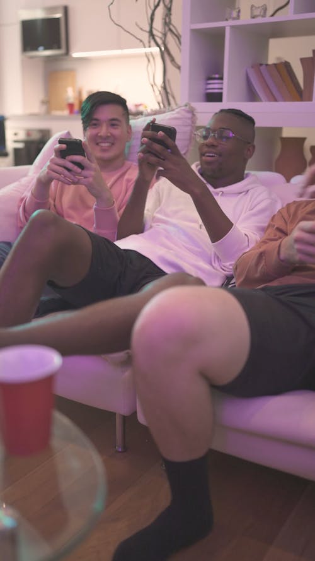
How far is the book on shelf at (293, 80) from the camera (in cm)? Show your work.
Endpoints: (285, 60), (302, 100)
Physical span ≈ 20.8 cm
Apparent span = √((302 - 285)² + (100 - 60)²) = 43 px
Focal length ≈ 550 px
Distance = focal length · physical span / apparent span = 550 · 20.8 / 43 = 266.0 cm
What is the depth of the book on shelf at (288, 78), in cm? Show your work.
Endpoints: (280, 61), (301, 101)
Physical span ≈ 21.6 cm
Apparent span = √((301 - 280)² + (101 - 61)²) = 45 px
Distance = focal length · physical span / apparent span = 550 · 21.6 / 45 = 264.0 cm
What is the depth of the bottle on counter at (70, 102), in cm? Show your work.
Endpoints: (69, 86), (71, 114)
Physical span ≈ 26.4 cm
Apparent span = √((71 - 69)² + (114 - 86)²) = 28 px
Distance = focal length · physical span / apparent span = 550 · 26.4 / 28 = 518.6 cm
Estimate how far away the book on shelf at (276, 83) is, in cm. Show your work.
Endpoints: (265, 64), (285, 102)
Physical span ≈ 21.0 cm
Apparent span = √((285 - 265)² + (102 - 64)²) = 43 px
Distance = focal length · physical span / apparent span = 550 · 21.0 / 43 = 268.6 cm
